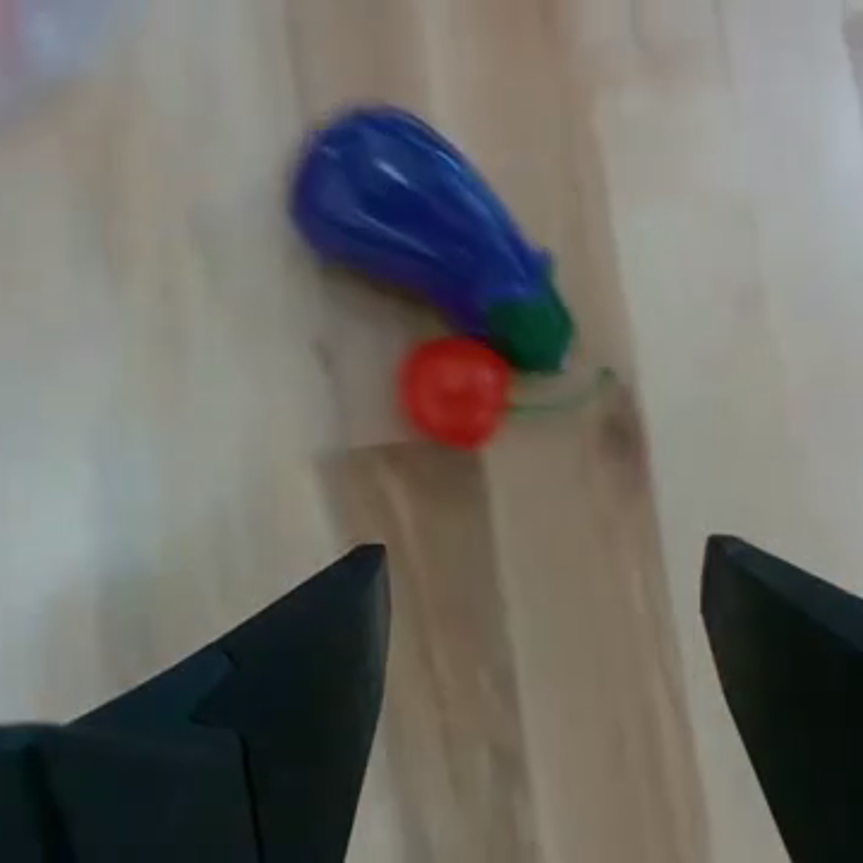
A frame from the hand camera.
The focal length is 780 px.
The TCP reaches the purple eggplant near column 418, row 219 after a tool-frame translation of 21 mm to the left, 43 mm up and 74 mm forward.
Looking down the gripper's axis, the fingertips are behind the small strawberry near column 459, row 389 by 69 mm.
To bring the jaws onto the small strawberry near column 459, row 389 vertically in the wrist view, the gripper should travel 7 mm up.
